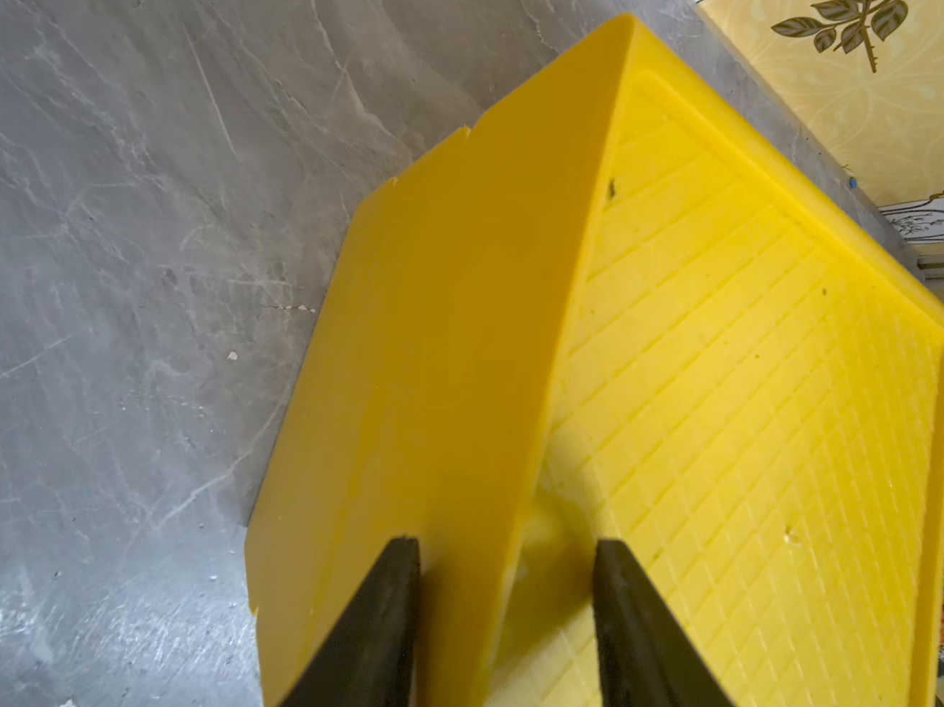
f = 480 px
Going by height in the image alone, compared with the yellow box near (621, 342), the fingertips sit lower.
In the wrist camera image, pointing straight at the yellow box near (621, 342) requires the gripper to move up.
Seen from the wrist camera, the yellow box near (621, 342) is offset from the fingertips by 2.6 centimeters right.
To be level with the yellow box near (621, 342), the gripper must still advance 2.5 centimeters.
